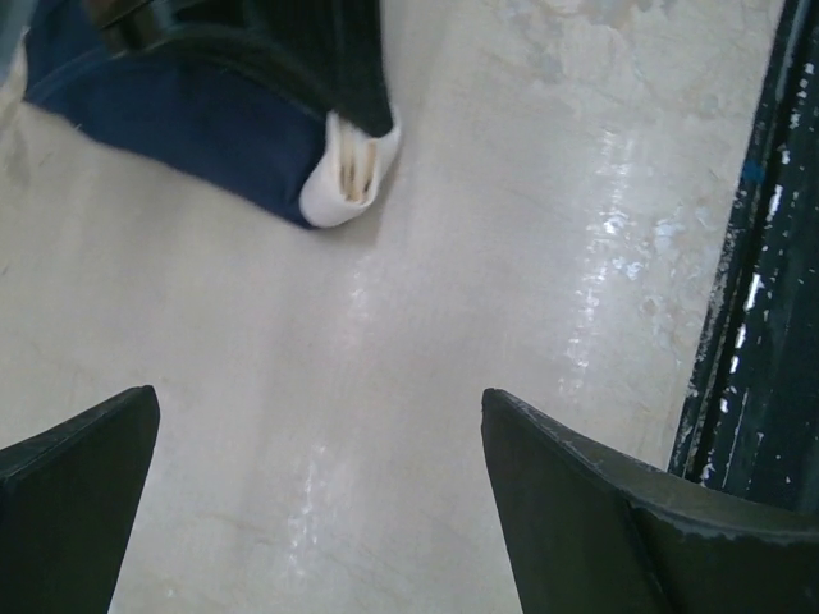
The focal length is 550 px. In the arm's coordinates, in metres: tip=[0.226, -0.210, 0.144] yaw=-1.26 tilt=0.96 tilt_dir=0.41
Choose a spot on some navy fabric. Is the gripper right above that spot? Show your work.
Navy fabric: pixel (166, 108)
Where the gripper would land: (363, 386)
Error right in the image ≈ -0.104 m
Error up in the image ≈ 0.147 m
Image right, in the arm's axes = (cos(yaw), sin(yaw)) = (cos(-1.26), sin(-1.26)) = (0.306, -0.952)
Image up, in the arm's axes = (-sin(yaw), cos(yaw)) = (0.952, 0.306)
Move = error right × image right + error up × image up = -0.104 × (0.306, -0.952) + 0.147 × (0.952, 0.306) = (0.108, 0.144) m
Goal = tip + move = (0.226, -0.210) + (0.108, 0.144) = (0.334, -0.066) m
Length of the move = √(0.108² + 0.144²) = 0.180 m
Lined up (within 0.02 m)? 0.180 ≥ 0.02, so no
